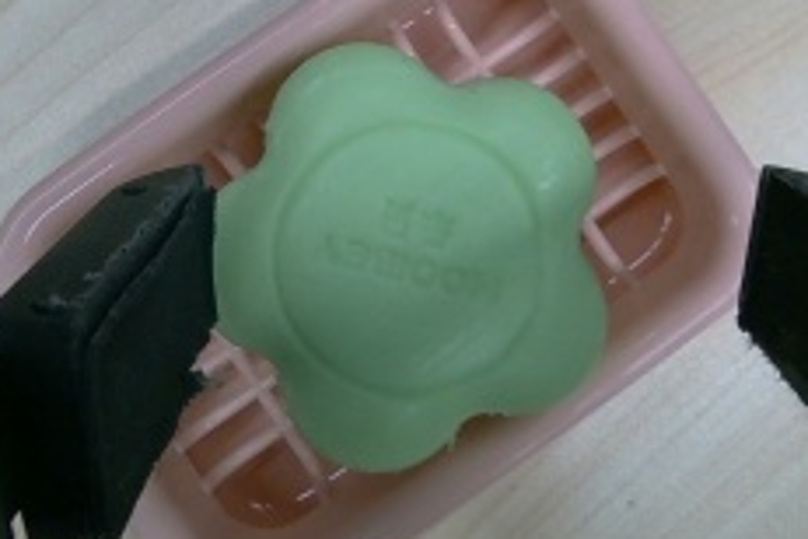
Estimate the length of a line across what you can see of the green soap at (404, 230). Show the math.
Physical size ≈ 6.1 cm
Endpoints: (391, 50), (421, 458)
Apparent size = √((421 − 391)² + (458 − 50)²) = 409 px
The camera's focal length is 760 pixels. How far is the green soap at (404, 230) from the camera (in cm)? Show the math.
Depth = focal length × physical size / apparent size = 760 × 6.1 / 409 = 11.3 cm
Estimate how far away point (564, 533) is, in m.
0.16
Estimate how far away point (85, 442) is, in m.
0.07
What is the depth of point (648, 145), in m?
0.14
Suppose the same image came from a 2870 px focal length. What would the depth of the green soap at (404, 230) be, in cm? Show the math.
Depth = focal length × physical size / apparent size = 2870 × 6.1 / 409 = 42.8 cm
